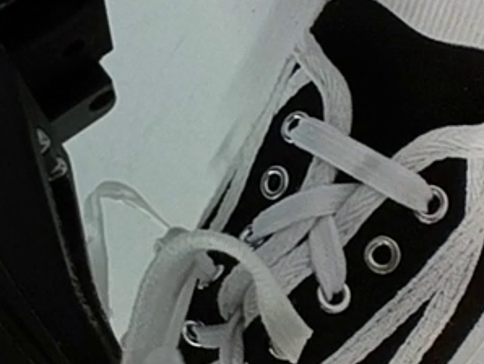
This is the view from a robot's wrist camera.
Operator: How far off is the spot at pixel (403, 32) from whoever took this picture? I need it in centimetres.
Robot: Estimated at 13 centimetres.
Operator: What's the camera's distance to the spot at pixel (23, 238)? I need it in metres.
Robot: Estimated at 0.09 metres.
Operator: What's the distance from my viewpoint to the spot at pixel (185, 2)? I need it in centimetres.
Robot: Roughly 26 centimetres.
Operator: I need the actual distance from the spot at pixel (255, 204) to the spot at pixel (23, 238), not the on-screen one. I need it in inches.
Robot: Somewhere around 3 inches.
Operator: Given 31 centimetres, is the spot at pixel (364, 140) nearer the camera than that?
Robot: yes
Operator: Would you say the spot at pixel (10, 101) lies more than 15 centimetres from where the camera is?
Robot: no
